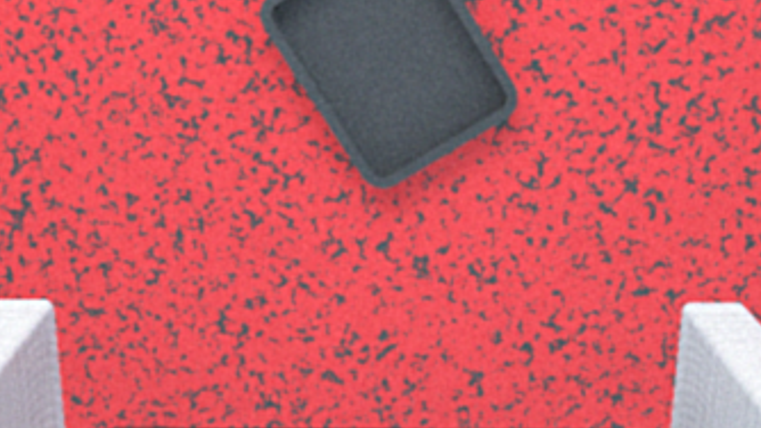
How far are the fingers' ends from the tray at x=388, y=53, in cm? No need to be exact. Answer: 25 cm.
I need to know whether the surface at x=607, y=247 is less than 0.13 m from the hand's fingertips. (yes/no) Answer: No.
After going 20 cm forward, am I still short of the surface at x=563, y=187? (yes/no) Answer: Yes.
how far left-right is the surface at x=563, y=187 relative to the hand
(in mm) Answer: 82 mm to the right.
